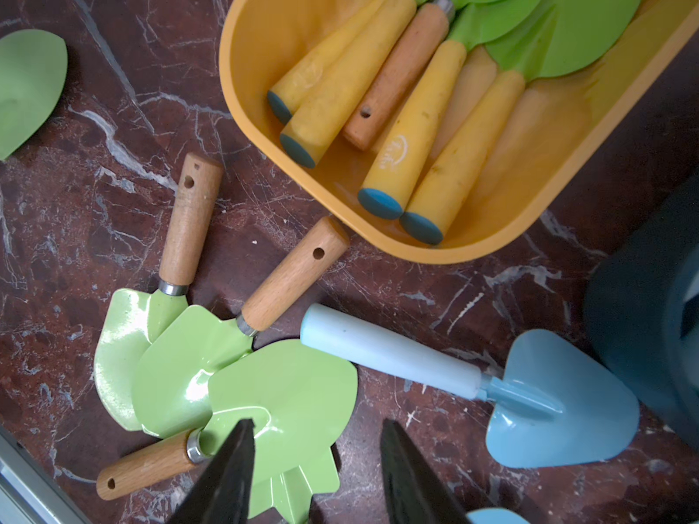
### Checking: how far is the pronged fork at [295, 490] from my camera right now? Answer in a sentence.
It's 19.2 cm away.

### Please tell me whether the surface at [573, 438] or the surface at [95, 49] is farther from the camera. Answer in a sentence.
It would be the surface at [95, 49].

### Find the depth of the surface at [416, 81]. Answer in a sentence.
The surface at [416, 81] sits about 18.4 cm away.

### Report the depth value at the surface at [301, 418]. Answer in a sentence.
I'd estimate 19.2 cm.

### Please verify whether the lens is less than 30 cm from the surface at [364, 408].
Yes.

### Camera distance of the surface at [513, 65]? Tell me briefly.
Approximately 18.8 cm.

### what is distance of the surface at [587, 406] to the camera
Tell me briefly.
17.6 cm, roughly.

